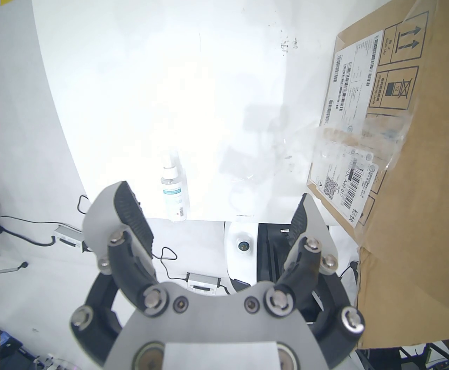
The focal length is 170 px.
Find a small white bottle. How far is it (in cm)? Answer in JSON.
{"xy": [172, 185], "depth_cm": 30.6}
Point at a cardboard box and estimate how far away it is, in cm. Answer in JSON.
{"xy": [393, 117], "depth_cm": 14.0}
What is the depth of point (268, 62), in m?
0.24
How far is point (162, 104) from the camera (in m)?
0.28
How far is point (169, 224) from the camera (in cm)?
115.1
